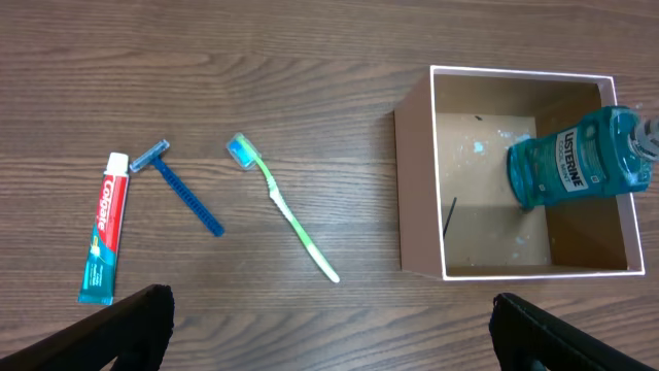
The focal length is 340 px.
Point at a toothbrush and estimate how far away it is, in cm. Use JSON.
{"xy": [241, 148], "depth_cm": 35.3}
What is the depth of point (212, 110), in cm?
36.7
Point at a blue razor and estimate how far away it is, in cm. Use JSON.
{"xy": [149, 158], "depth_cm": 33.6}
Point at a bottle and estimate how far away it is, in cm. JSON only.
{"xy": [593, 159], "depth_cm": 28.9}
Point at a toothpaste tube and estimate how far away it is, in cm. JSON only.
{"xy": [97, 290], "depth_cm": 31.3}
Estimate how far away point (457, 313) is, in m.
0.364
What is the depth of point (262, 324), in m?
0.337
